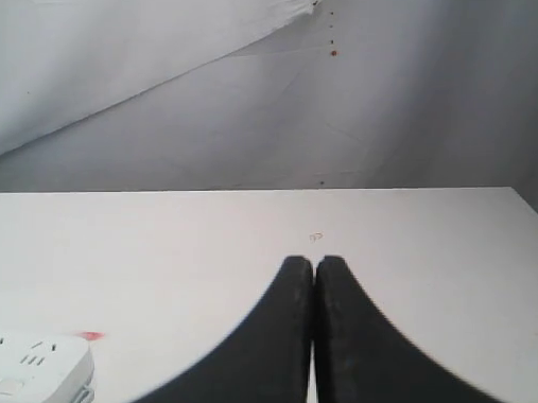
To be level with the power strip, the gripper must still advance 18.6 centimetres.
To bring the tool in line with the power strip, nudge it left.
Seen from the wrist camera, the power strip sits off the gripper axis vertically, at 17.7 centimetres down.
